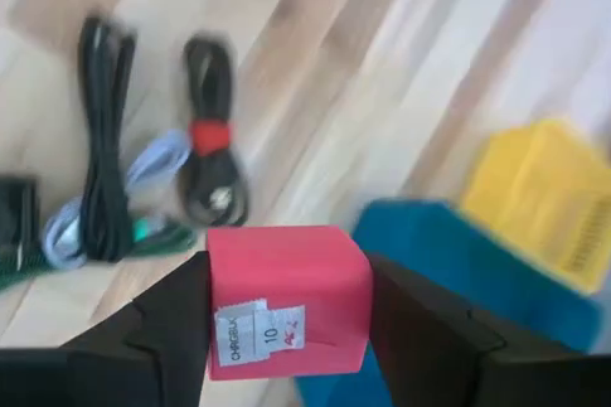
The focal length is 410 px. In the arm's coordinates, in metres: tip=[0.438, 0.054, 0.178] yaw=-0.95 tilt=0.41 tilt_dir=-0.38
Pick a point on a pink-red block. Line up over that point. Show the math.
Pink-red block: at (286, 300)
Spot straight below the gripper: (289, 267)
Offset right in the picture ≈ -0.008 m
Offset up in the picture ≈ -0.003 m
Picture right, in the arm's axes = (cos(yaw), sin(yaw)) = (cos(-0.95), sin(-0.95)) = (0.582, -0.813)
Picture up, in the arm's axes = (-sin(yaw), cos(yaw)) = (0.813, 0.582)
Move = offset right × picture right + offset up × picture up = -0.008 × (0.582, -0.813) + (-0.003) × (0.813, 0.582) = (-0.007, 0.005) m
Goal = tip + move = (0.438, 0.054) + (-0.007, 0.005) = (0.431, 0.059) m
Distance to move = √((-0.007)² + 0.005²) = 0.009 m
Lined up already (within 0.02 m)? 0.009 < 0.02, so yes
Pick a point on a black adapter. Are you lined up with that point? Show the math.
Black adapter: at (4, 211)
Spot straight below the gripper: (289, 267)
Offset right in the picture ≈ -0.098 m
Offset up in the picture ≈ -0.007 m, ignoring height (the point only appears above the landing spot because of the viewpoint)
Picture right, in the arm's axes = (cos(yaw), sin(yaw)) = (cos(-0.95), sin(-0.95)) = (0.582, -0.813)
Picture up, in the arm's axes = (-sin(yaw), cos(yaw)) = (0.813, 0.582)
Move = offset right × picture right + offset up × picture up = -0.098 × (0.582, -0.813) + (-0.007) × (0.813, 0.582) = (-0.063, 0.076) m
Goal = tip + move = (0.438, 0.054) + (-0.063, 0.076) = (0.375, 0.130) m
Distance to move = √((-0.063)² + 0.076²) = 0.099 m
Lined up (within 0.02 m)? 0.099 ≥ 0.02, so no
